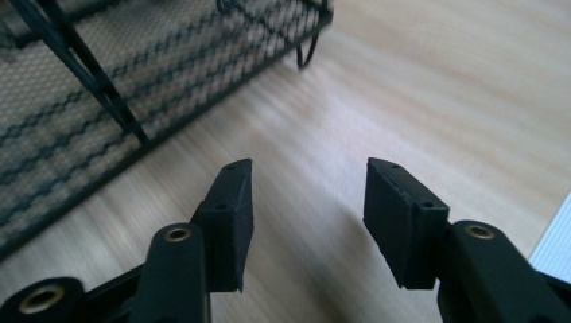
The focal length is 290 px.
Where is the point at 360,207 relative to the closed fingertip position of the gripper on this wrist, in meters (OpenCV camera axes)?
(0.021, 0.012, 0.005)

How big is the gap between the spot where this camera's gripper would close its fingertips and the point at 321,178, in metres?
0.013

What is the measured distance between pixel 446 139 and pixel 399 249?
0.268ft

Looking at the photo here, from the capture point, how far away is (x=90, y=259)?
0.106m

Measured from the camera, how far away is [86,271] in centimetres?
10.4

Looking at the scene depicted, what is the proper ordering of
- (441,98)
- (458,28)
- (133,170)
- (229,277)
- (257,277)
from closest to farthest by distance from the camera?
(229,277) → (257,277) → (133,170) → (441,98) → (458,28)

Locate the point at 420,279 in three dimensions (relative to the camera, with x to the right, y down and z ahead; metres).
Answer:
(0.034, 0.029, 0.072)

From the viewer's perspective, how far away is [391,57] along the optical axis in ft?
0.527

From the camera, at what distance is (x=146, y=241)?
4.33 inches

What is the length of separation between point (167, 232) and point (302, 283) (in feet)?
0.190

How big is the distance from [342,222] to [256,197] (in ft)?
0.117

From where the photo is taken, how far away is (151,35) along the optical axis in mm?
164

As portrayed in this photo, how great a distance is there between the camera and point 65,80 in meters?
0.147

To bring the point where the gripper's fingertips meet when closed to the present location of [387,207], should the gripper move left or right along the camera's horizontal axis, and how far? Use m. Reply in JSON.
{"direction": "right", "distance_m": 0.019}

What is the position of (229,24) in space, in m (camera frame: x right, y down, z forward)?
(-0.032, -0.080, 0.170)

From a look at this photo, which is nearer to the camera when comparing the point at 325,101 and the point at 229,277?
the point at 229,277

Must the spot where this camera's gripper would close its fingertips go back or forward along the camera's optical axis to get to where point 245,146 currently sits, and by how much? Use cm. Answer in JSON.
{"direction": "forward", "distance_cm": 1.9}

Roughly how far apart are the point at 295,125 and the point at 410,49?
8.5cm

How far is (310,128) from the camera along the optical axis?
0.136m

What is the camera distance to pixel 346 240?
0.111 meters

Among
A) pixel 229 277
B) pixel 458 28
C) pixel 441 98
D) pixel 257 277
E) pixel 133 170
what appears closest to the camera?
pixel 229 277

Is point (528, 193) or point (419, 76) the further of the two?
point (419, 76)

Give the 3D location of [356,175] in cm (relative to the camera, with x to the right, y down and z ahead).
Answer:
(3.0, 0.6, 12.4)

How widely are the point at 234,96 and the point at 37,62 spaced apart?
10.7 centimetres

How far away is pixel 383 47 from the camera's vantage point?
164mm

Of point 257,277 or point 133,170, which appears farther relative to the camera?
point 133,170
